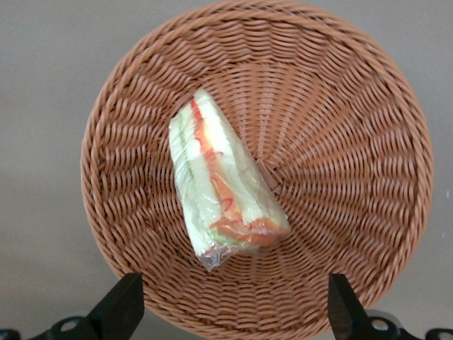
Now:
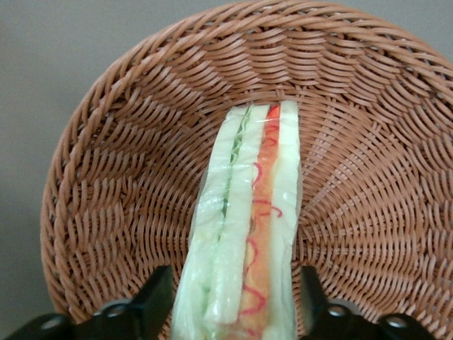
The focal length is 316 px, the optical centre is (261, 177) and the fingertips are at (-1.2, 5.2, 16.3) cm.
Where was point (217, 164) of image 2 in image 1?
[176, 154]
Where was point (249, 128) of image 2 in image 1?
[184, 123]
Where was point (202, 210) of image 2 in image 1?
[179, 182]
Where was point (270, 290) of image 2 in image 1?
[233, 192]
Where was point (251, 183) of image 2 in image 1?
[199, 150]
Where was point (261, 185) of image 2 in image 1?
[204, 146]
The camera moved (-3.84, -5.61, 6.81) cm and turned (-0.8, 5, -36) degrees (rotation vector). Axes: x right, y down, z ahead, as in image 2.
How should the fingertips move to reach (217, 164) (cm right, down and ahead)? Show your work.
Same point in image 1: (176, 154)
Lens distortion: small
Corrected for the turn = (176, 154) rotated by (0.8, -5, 36) degrees = (180, 94)
Parallax in y = 94 − 164 = -70 px
Pixels from centre = 94 − 177 = -83 px
Depth = (focal length × move down − pixels from centre × move ahead) / parallax = (316 × (-5.61) − (-83) × 6.81) / (-70) = (-1772.76 − (-565.23)) / (-70) = -1207.53 / (-70) = 17.3 cm
Right of the camera = (x − centre x) × depth / focal length = (217 − 261) × 17.3 / 316 = -2.4 cm
Down from the camera = (y − centre y) × depth / focal length = (164 − 177) × 17.3 / 316 = -0.7 cm
From the fingertips = (right, down, depth) − fingertips = (-2.4, -0.7, 17.3) − (-1.2, 5.2, 16.3) = (-1.2, -5.9, 1.0) cm
Between the fingers? no
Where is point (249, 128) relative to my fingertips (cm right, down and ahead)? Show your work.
Same point in image 1: (184, 123)
Lens distortion: small
Corrected for the turn = (184, 123) rotated by (0.8, -5, 36) degrees = (205, 73)
Parallax in y = 73 − 128 = -55 px
Pixels from centre = 73 − 177 = -104 px
Depth = (focal length × move down − pixels from centre × move ahead) / parallax = (316 × (-5.61) − (-104) × 6.81) / (-55) = (-1772.76 − (-708.24)) / (-55) = -1064.52 / (-55) = 19.4 cm
Right of the camera = (x − centre x) × depth / focal length = (249 − 261) × 19.4 / 316 = -0.7 cm
Down from the camera = (y − centre y) × depth / focal length = (128 − 177) × 19.4 / 316 = -3.0 cm
From the fingertips = (right, down, depth) − fingertips = (-0.7, -3.0, 19.4) − (-1.2, 5.2, 16.3) = (0.5, -8.2, 3.1) cm
Between the fingers? no
